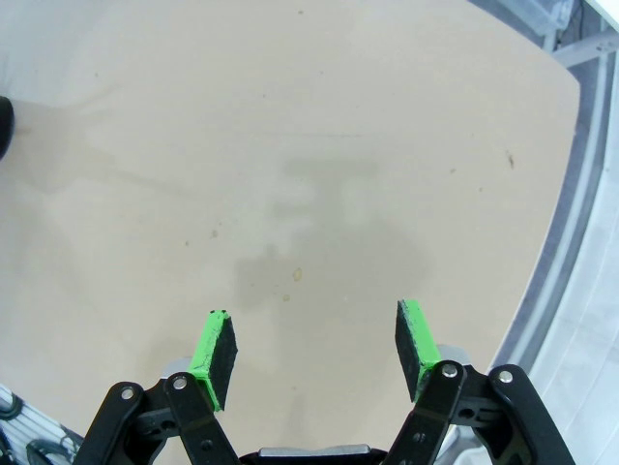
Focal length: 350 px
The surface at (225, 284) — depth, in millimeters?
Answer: 298 millimeters
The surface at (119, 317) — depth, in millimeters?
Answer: 294 millimeters
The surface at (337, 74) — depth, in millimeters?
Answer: 279 millimeters
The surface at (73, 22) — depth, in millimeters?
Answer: 247 millimeters
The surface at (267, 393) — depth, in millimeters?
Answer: 317 millimeters
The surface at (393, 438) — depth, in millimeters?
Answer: 341 millimeters
